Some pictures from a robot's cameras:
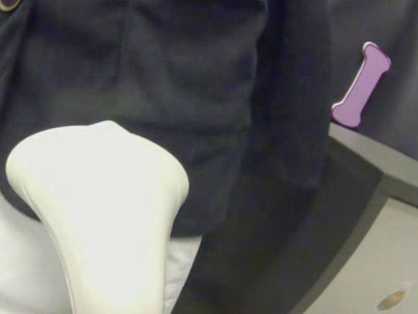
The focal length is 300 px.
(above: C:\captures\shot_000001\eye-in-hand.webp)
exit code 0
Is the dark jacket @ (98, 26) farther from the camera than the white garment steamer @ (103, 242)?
Yes.
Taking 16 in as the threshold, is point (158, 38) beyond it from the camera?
No.
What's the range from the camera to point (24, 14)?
6.3 in.
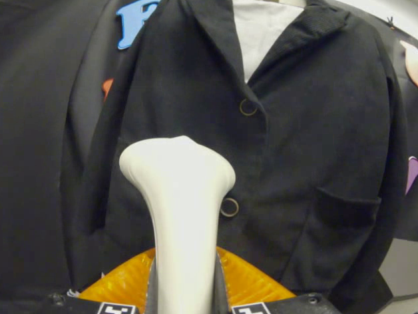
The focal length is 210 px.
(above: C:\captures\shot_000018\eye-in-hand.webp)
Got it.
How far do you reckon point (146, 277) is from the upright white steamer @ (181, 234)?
1.4 in.
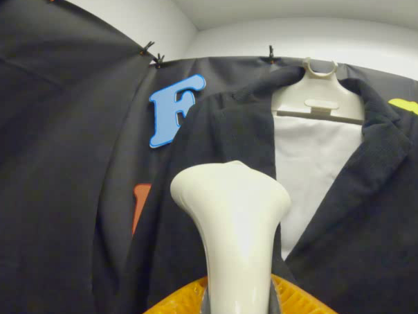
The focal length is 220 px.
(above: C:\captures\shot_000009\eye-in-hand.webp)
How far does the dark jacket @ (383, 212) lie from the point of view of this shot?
6.1 in.
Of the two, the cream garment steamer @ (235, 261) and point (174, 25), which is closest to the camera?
The cream garment steamer @ (235, 261).
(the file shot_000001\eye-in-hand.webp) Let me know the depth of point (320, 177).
9.4 in.
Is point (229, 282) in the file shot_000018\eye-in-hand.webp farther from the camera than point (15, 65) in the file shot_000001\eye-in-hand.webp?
No.
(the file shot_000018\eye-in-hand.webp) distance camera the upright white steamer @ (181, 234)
4.4 in.
